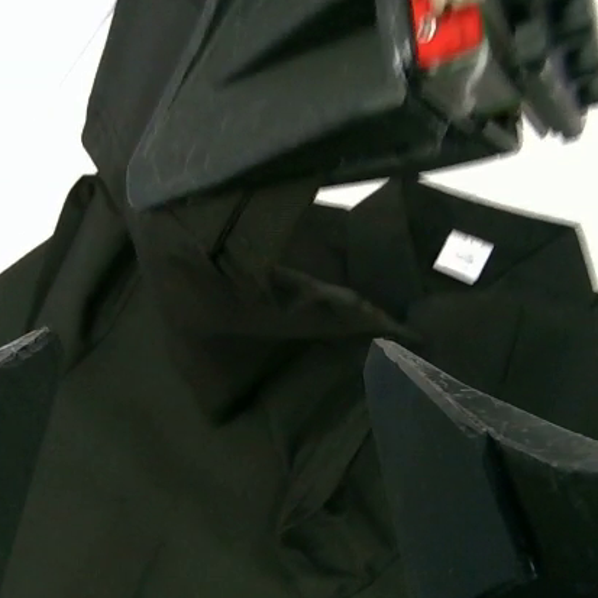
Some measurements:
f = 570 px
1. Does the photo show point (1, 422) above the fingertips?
No.
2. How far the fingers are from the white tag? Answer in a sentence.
The distance separating the white tag from the fingertips is 32.3 centimeters.
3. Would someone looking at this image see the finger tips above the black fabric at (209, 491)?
Yes.
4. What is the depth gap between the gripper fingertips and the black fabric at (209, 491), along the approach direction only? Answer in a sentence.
The remaining forward travel before the fingers are even with the black fabric at (209, 491) is 6.1 centimeters.
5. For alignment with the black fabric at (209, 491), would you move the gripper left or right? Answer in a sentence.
Measured against the claw, the black fabric at (209, 491) lies left.
